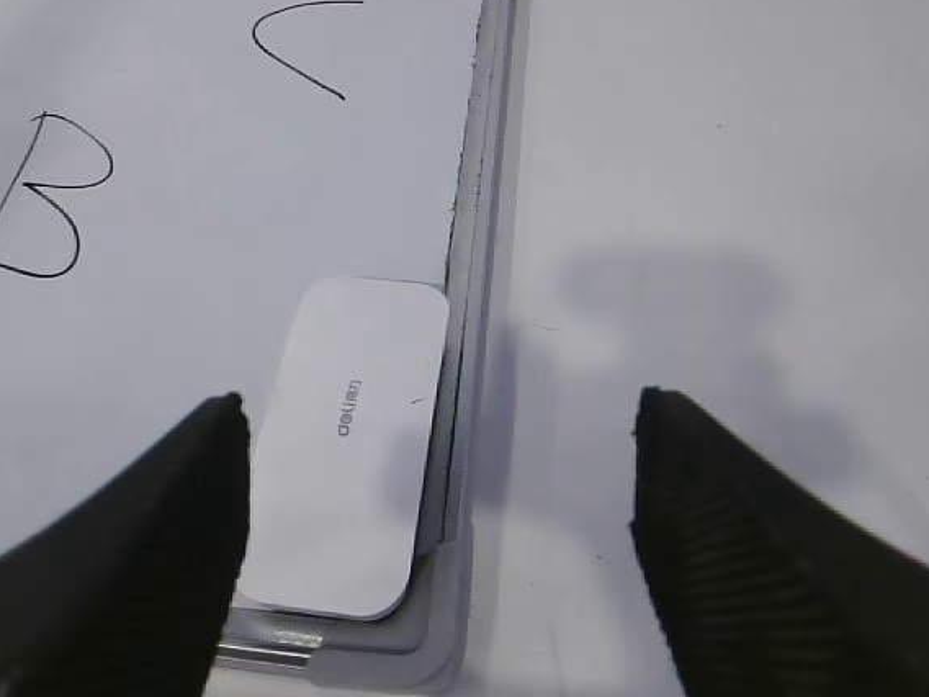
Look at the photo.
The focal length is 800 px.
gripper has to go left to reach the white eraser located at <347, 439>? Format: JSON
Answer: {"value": true}
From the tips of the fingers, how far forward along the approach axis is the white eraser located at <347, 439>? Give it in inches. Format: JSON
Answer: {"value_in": 5.4}
